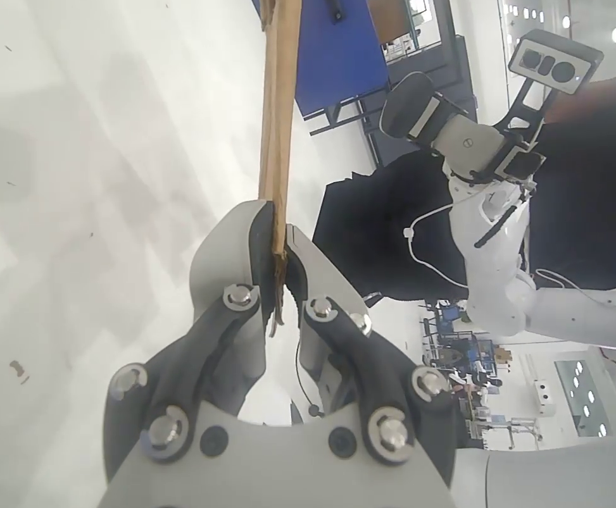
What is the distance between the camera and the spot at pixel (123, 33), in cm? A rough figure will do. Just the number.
20
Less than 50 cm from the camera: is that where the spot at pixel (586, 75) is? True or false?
true
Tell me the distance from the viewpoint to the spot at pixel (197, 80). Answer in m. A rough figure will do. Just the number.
0.28
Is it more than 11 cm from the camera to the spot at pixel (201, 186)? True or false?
true
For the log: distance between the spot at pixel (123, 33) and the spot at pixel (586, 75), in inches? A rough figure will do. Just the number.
15
